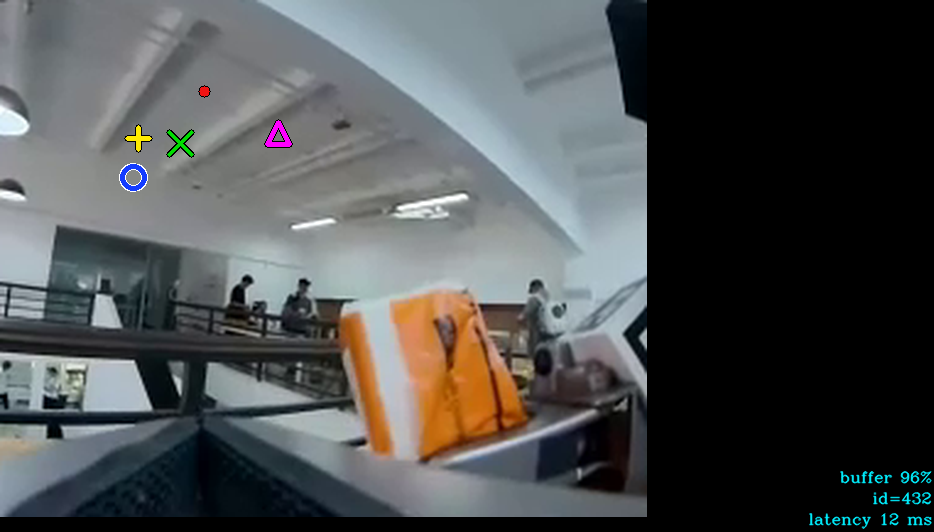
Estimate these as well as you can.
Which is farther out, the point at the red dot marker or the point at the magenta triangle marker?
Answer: the point at the magenta triangle marker
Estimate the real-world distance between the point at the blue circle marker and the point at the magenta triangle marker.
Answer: 2.61 meters
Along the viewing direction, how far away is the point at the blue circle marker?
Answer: 5.33 meters
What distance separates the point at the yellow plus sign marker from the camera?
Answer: 4.64 meters
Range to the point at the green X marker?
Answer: 4.86 meters
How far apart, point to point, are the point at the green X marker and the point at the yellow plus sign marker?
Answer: 0.62 meters
